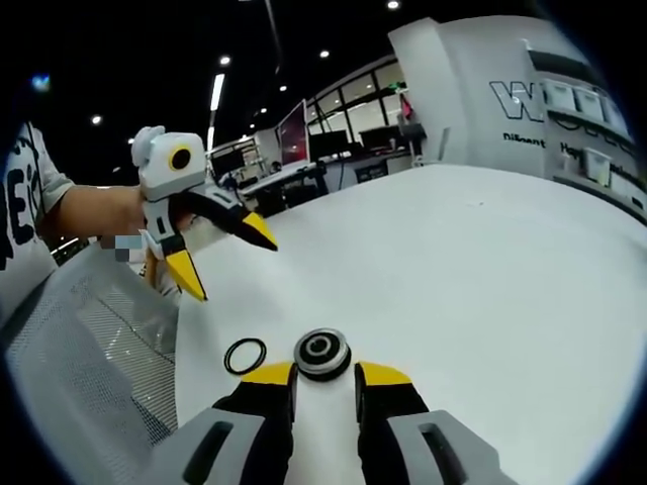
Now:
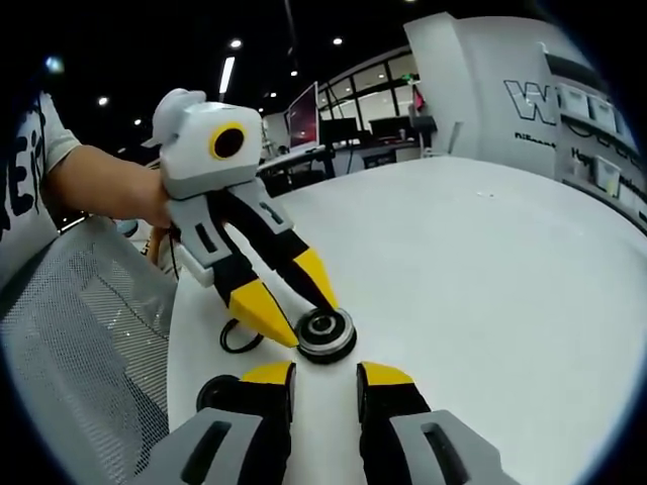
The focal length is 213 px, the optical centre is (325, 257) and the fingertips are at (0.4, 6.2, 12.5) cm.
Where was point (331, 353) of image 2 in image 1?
[327, 372]
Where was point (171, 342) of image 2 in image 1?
[177, 362]
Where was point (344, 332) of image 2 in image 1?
[339, 352]
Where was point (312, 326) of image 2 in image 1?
[310, 348]
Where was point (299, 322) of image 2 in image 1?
[297, 344]
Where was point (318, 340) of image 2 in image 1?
[316, 360]
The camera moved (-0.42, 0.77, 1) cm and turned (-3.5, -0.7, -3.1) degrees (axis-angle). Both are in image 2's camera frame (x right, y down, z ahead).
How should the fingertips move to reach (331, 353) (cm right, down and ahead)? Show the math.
Match in image 1: (327, 372)
Lens distortion: small
With the camera's turn undone = (327, 372) rotated by (3.5, 0.7, 3.1) degrees = (324, 356)
Disparity in x = 324 - 331 = -7 px, too small to triangulate
Depth ≈ 12.7 cm
Right of the camera ≈ 0.4 cm
Down from the camera ≈ 6.2 cm
Offset = (right, down, depth) - fingertips = (0.4, 6.2, 12.7) - (0.4, 6.2, 12.5) = (0.0, 0.0, 0.2) cm
Between the fingers? yes
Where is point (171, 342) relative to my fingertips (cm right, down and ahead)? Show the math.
Match in image 1: (177, 362)
Lens distortion: too large to triangulate
Depth ≈ 16.9 cm
Right of the camera ≈ -16.4 cm
Down from the camera ≈ 9.0 cm
Offset = (right, down, depth) - fingertips = (-16.4, 9.0, 16.9) - (0.4, 6.2, 12.5) = (-16.8, 2.8, 4.4) cm
Between the fingers? no
